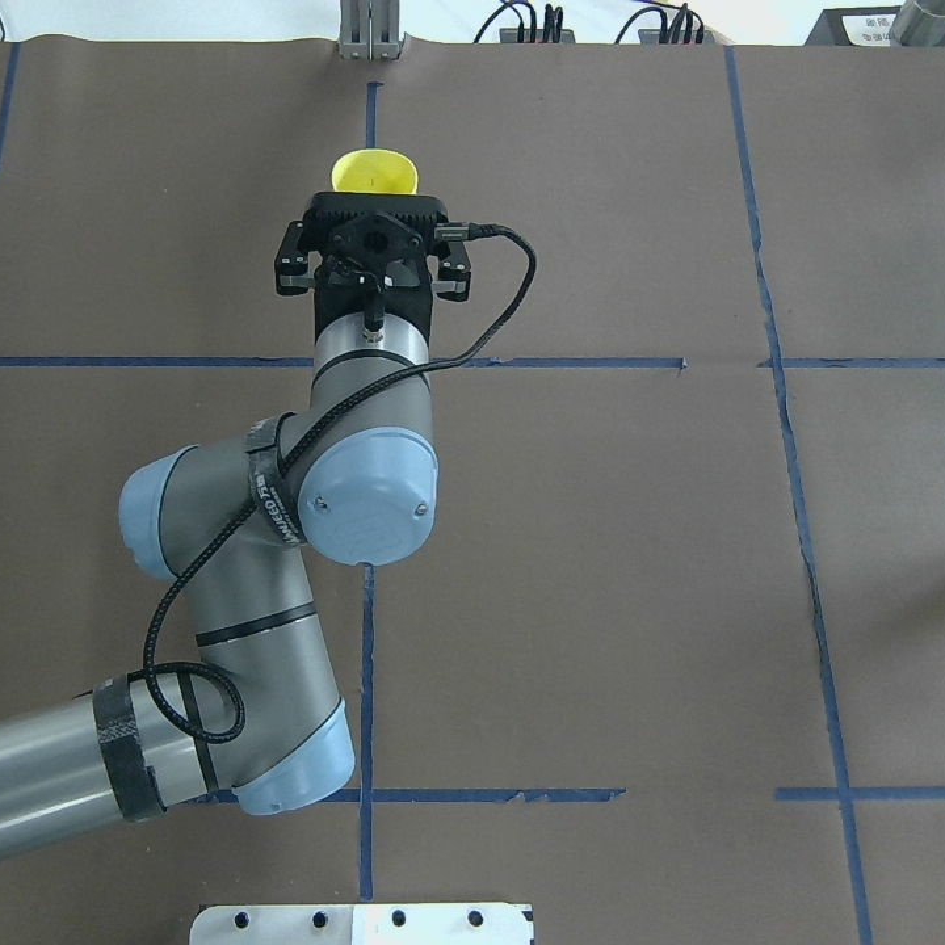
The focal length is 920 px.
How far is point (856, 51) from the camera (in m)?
1.038
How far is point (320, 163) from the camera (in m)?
0.981
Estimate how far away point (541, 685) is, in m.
0.789
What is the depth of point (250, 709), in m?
0.522
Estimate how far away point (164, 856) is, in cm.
73.8
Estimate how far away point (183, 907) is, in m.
0.724
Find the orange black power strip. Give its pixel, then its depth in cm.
(512, 24), 115.3 cm
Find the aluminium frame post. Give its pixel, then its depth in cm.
(368, 29), 99.1 cm
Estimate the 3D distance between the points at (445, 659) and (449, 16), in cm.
85.5
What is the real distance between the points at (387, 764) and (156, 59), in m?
0.798
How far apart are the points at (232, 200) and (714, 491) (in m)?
0.570
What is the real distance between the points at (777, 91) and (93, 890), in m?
1.050
